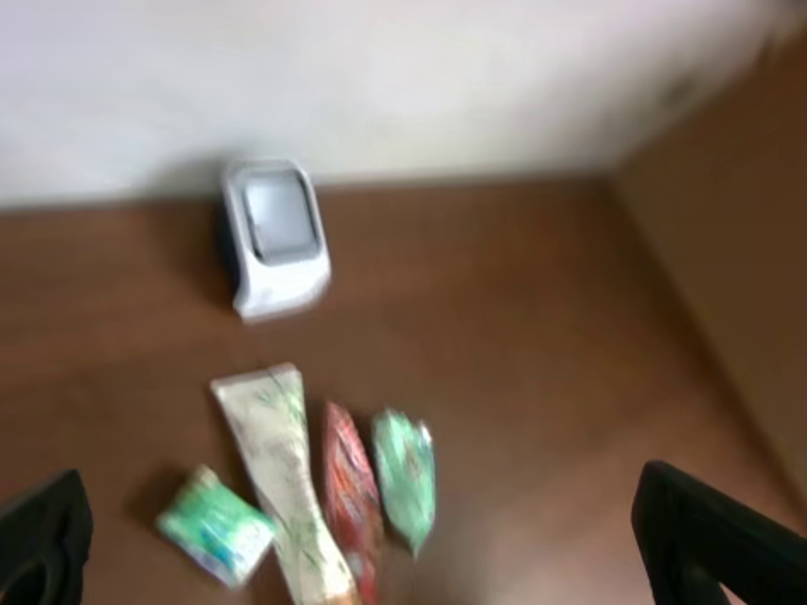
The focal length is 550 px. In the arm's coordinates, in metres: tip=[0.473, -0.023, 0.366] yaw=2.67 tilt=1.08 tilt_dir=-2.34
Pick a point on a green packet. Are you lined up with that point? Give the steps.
Green packet: pixel (211, 522)
Where the gripper would land if it went straight down: (95, 597)
Gap right in the image ≈ 0.064 m
Gap up in the image ≈ 0.051 m
Image right, in the arm's axes = (cos(yaw), sin(yaw)) = (cos(2.67), sin(2.67)) = (-0.891, 0.454)
Image up, in the arm's axes = (-sin(yaw), cos(yaw)) = (-0.454, -0.891)
Move = gap right × image right + gap up × image up = 0.064 × (-0.891, 0.454) + 0.051 × (-0.454, -0.891) = (-0.080, -0.016) m
Target = tip + move = (0.473, -0.023) + (-0.080, -0.016) = (0.393, -0.039) m
Distance to move = √((-0.080)² + (-0.016)²) = 0.082 m
Lined up (within 0.02 m)? 0.082 ≥ 0.02, so no
